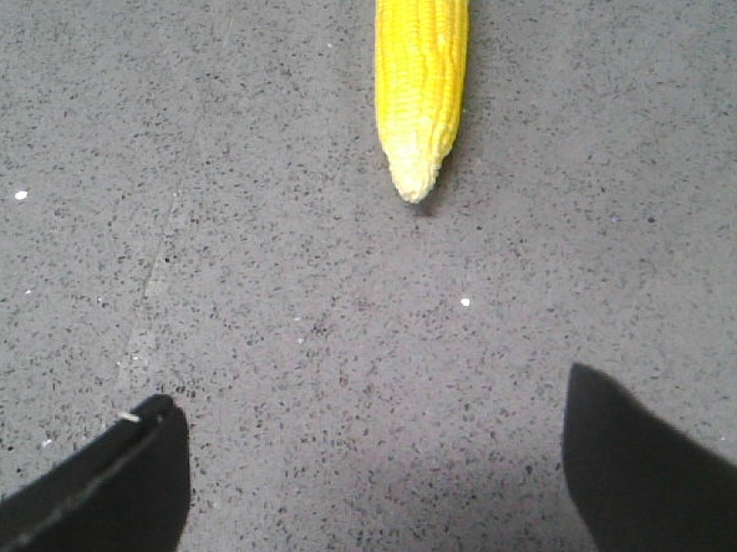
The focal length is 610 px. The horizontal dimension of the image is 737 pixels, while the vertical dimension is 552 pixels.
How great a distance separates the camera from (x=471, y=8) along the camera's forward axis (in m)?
0.378

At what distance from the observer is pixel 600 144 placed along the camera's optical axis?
0.322 meters

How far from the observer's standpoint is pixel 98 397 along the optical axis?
0.858ft

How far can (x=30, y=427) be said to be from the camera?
256 mm

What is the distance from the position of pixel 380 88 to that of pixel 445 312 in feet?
0.383

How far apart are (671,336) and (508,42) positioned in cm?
19.5

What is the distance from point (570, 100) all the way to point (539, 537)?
227mm

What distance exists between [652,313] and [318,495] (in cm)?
16.4

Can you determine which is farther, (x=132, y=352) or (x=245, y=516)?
(x=132, y=352)

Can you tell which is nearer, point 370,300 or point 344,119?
point 370,300

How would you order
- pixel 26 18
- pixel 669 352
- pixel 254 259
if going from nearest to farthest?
pixel 669 352 → pixel 254 259 → pixel 26 18

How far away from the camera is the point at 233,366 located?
26.7 cm

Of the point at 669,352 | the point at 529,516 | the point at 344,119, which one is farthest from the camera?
the point at 344,119

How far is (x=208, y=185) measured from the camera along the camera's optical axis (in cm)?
31.4

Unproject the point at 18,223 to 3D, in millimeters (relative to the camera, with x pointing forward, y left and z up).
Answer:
(304, 173, 26)

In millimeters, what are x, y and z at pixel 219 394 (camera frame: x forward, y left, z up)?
(261, 63, -50)

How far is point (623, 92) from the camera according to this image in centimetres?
34.0

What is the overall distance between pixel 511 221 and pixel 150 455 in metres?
0.234

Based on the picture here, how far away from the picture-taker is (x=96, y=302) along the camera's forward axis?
0.928 feet

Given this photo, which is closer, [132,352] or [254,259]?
[132,352]

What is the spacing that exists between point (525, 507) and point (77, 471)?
19.1cm

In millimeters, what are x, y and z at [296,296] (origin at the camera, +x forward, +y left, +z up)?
(282, 33, -9)

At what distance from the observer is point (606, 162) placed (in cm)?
31.6
